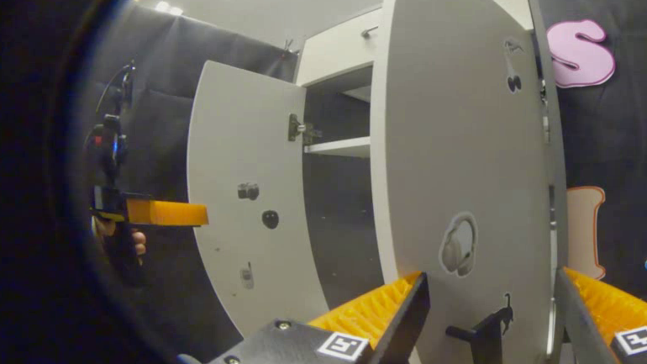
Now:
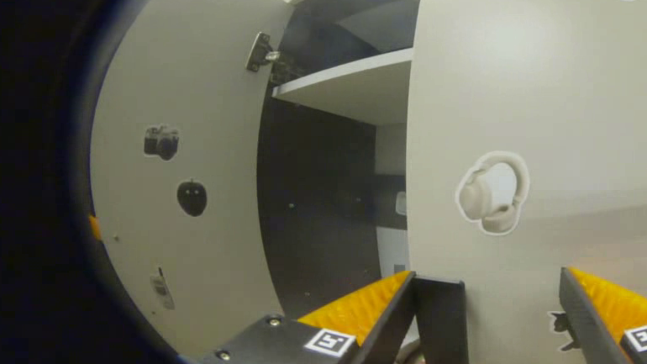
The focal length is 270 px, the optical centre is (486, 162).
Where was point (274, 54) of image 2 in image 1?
[302, 127]
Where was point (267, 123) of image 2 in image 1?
[306, 168]
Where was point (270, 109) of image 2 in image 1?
[307, 160]
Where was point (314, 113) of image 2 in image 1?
[332, 158]
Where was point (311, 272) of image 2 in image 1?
[337, 259]
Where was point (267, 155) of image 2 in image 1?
[308, 189]
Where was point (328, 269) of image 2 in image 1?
[348, 257]
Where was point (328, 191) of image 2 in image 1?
[345, 206]
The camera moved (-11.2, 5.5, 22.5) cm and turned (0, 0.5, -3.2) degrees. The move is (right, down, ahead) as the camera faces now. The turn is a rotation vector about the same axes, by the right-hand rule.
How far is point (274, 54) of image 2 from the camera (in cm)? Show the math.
In image 1: (302, 127)
Lens distortion: too large to triangulate
Depth ~ 24.5 cm
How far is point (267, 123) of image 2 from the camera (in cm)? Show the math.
In image 1: (306, 168)
Lens distortion: too large to triangulate
Depth ~ 25.9 cm
